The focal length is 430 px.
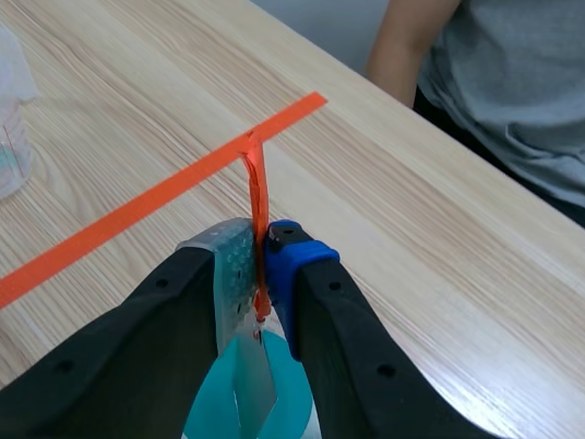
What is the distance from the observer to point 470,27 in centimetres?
59.8

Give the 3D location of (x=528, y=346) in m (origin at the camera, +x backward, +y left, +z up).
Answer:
(-0.311, -0.177, -0.095)

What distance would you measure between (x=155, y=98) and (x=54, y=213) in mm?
147

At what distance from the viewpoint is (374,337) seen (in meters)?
0.07

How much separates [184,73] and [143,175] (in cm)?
13.6

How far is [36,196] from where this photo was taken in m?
0.33

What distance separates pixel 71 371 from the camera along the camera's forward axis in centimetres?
6.3

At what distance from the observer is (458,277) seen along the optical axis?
338mm

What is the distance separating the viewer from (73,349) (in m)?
0.07

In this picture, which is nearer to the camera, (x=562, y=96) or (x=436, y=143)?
(x=436, y=143)

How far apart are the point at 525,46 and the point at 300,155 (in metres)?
0.39

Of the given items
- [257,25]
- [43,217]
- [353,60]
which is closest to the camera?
[43,217]

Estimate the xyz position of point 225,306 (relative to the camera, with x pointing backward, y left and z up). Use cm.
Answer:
(-11.1, 1.7, -2.3)

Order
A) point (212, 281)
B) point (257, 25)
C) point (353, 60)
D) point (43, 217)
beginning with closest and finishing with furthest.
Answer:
point (212, 281)
point (43, 217)
point (257, 25)
point (353, 60)

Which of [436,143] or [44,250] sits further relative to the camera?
[436,143]

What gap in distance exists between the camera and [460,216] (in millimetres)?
375

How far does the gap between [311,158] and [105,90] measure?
20.4 centimetres

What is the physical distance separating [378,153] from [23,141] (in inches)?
11.46

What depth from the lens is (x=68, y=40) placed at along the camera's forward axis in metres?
0.44

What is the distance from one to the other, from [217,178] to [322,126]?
12.1cm

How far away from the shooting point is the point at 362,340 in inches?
2.87

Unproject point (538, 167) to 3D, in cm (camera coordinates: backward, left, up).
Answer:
(-61.8, -36.3, 7.7)

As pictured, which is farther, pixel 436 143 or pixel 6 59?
pixel 436 143
